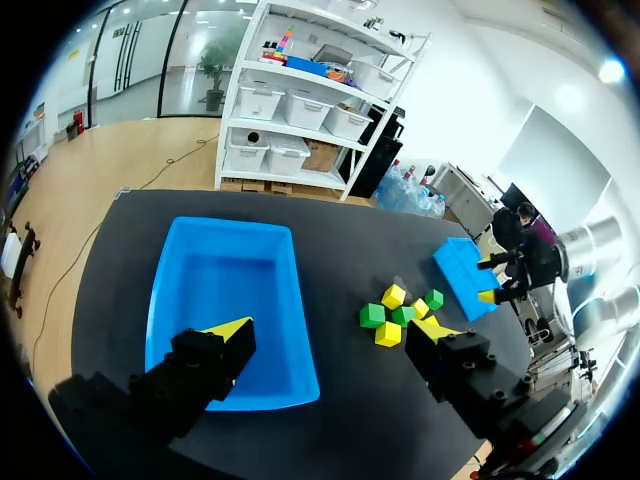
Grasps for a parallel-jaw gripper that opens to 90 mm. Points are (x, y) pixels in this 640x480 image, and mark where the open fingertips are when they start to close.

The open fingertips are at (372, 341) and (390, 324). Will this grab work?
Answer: Yes

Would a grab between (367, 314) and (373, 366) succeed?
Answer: No

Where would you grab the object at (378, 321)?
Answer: [[359, 307], [392, 349]]

